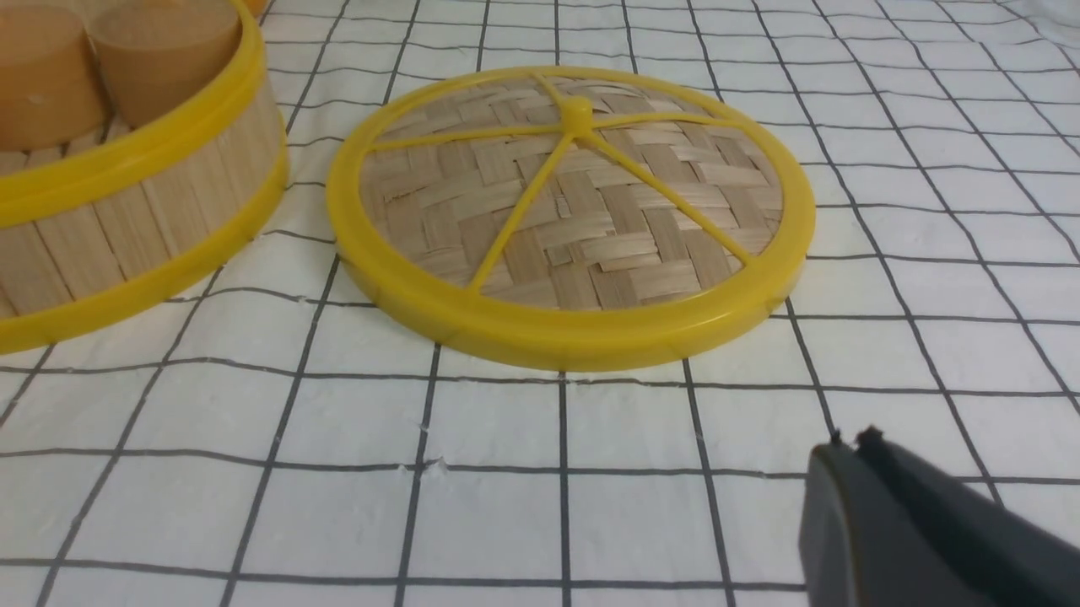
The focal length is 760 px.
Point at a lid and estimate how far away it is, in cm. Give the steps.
Position in the image: (574, 210)
Opposite edges: (331, 219), (815, 219)
Apparent size = 815 − 331 = 484 px
True size ≈ 20.6 cm
Depth = focal length × true size / apparent size = 760 × 20.6 / 484 = 32.3 cm
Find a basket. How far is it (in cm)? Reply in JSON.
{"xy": [126, 210], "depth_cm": 28.0}
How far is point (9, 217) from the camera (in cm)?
25.6
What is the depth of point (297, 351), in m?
0.290
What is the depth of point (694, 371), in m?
0.290
